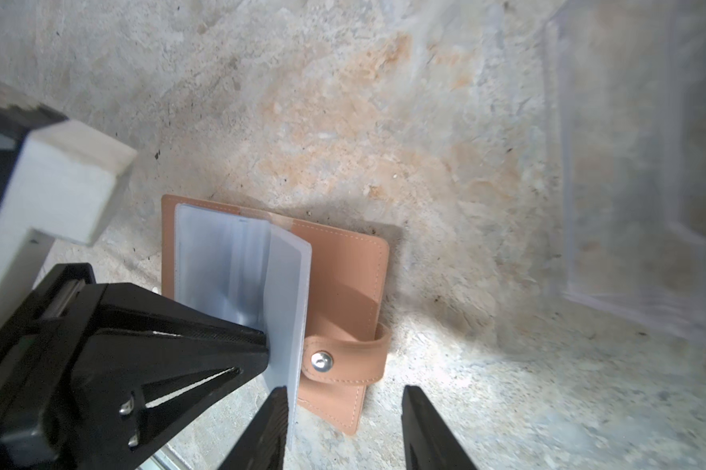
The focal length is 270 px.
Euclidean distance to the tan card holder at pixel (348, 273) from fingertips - 2.3 in
